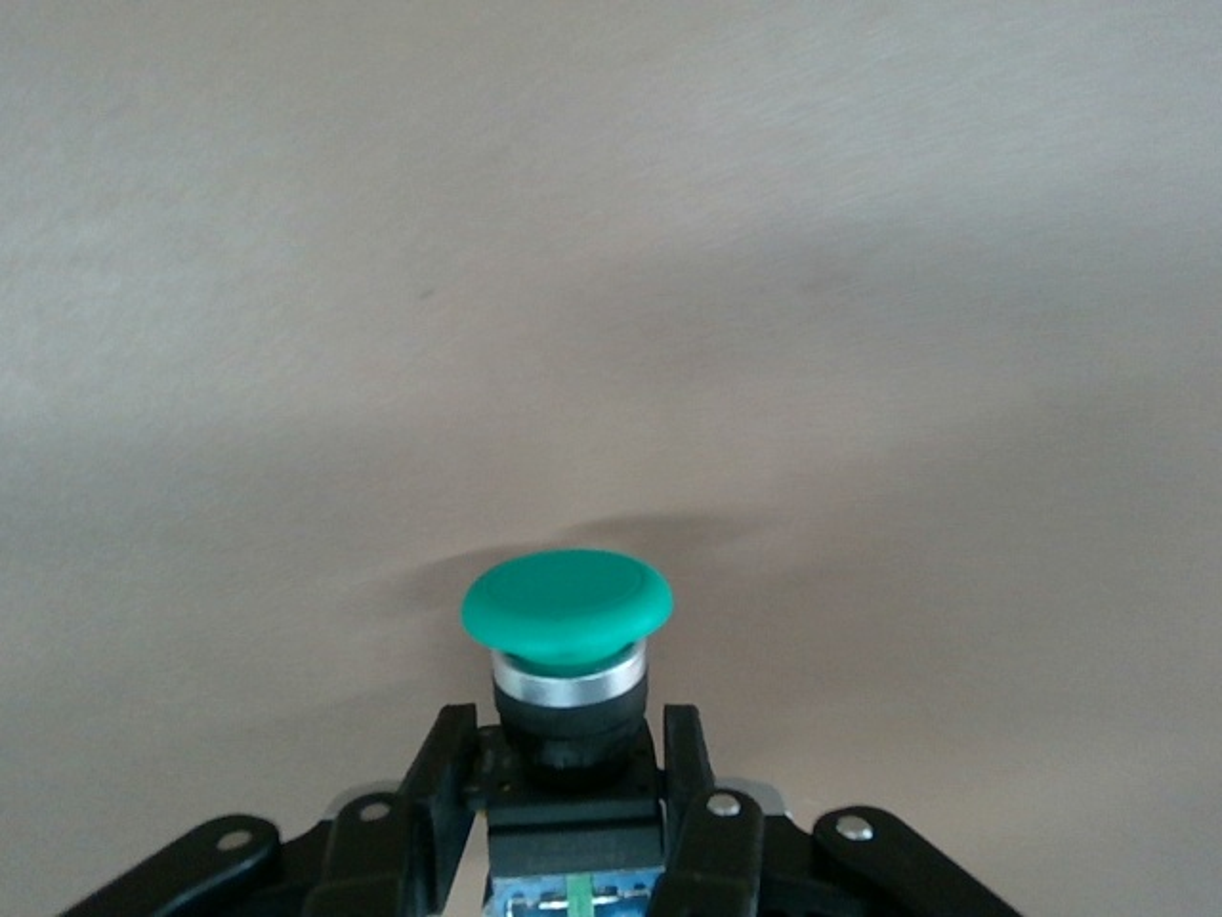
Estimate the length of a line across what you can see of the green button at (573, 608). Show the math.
Physical size ≈ 3.7 cm
Edge pixels: (463, 608), (671, 608)
Apparent size = 671 - 463 = 208 px
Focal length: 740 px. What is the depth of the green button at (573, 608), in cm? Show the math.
Depth = focal length * physical size / apparent size = 740 * 3.7 / 208 = 13.2 cm
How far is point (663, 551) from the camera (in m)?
0.18
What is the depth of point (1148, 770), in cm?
21.1
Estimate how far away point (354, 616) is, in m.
0.17
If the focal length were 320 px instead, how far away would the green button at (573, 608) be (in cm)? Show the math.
Depth = focal length * physical size / apparent size = 320 * 3.7 / 208 = 5.7 cm
